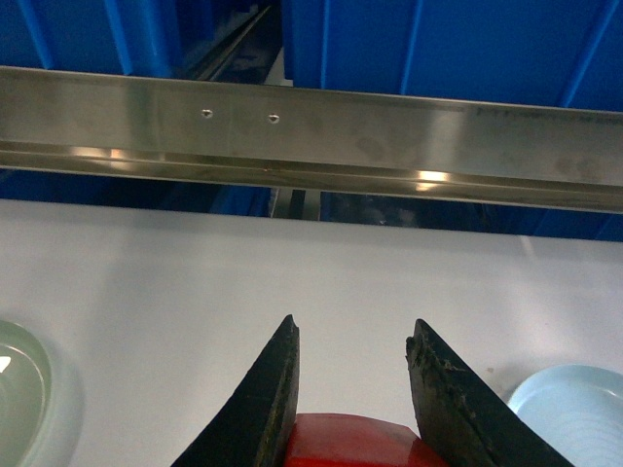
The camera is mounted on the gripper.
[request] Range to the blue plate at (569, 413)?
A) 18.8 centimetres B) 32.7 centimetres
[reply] B) 32.7 centimetres
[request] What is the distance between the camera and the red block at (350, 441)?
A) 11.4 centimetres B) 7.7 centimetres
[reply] B) 7.7 centimetres
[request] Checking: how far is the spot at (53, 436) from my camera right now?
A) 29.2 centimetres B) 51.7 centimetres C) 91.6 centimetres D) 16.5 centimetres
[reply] A) 29.2 centimetres
